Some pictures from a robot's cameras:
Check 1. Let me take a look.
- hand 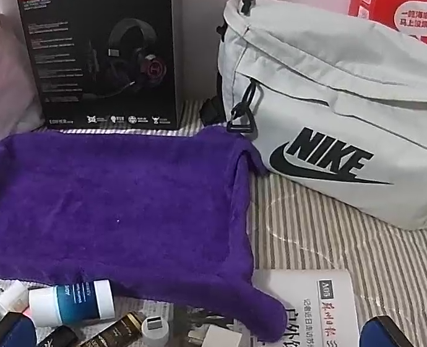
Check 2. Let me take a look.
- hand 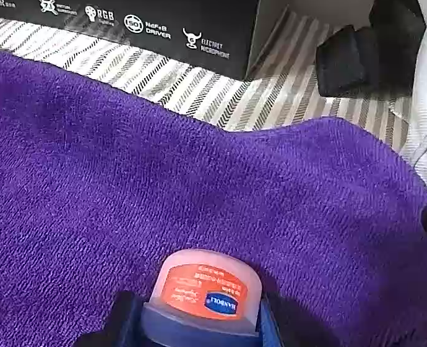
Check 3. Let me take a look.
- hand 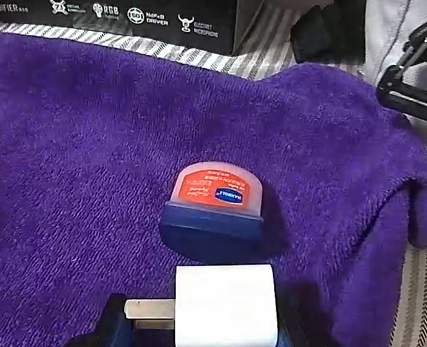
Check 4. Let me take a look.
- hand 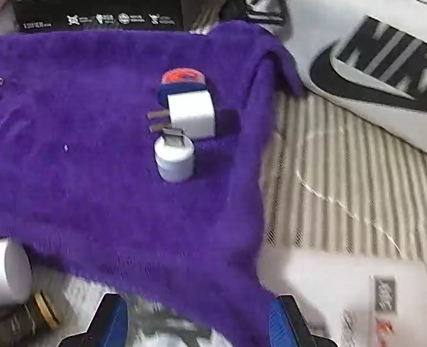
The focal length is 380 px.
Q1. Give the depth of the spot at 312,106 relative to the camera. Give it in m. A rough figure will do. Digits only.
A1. 0.30

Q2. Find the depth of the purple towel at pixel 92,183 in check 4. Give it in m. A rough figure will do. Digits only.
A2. 0.24

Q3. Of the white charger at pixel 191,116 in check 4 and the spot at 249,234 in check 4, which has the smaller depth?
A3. spot at 249,234 in check 4

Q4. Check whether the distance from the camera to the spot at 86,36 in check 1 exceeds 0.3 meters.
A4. Yes.

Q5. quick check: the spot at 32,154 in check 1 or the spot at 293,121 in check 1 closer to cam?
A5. spot at 293,121 in check 1

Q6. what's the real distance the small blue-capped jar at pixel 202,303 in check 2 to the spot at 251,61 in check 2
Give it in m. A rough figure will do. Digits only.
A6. 0.13

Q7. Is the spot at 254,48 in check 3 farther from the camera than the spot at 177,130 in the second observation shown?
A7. Yes.

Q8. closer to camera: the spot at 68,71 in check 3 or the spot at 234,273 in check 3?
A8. spot at 234,273 in check 3

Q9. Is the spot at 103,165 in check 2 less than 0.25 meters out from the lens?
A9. Yes.

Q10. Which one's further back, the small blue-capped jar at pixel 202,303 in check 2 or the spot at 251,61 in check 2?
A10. spot at 251,61 in check 2

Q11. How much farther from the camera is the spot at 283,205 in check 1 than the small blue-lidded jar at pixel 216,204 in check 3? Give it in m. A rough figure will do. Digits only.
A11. 0.31

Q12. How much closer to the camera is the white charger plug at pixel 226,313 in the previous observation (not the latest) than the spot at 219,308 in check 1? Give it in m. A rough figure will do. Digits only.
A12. 0.22

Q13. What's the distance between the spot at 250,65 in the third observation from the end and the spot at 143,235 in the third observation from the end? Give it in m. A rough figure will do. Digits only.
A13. 0.11

